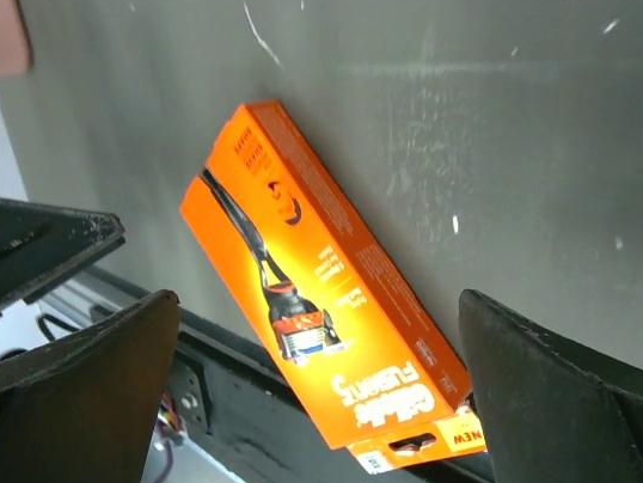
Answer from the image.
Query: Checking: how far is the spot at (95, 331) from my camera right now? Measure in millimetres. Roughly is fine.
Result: 106mm.
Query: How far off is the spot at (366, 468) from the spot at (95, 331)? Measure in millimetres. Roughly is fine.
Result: 221mm.
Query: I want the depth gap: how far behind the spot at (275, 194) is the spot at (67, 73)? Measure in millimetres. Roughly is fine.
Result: 153mm.
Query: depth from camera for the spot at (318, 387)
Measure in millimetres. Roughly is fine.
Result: 266mm.
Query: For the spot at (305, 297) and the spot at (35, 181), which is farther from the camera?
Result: The spot at (35, 181).
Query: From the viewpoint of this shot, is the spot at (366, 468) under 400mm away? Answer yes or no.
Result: Yes.
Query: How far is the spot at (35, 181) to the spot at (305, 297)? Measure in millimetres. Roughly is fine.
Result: 428mm.
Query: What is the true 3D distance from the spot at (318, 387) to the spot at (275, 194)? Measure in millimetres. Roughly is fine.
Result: 113mm.
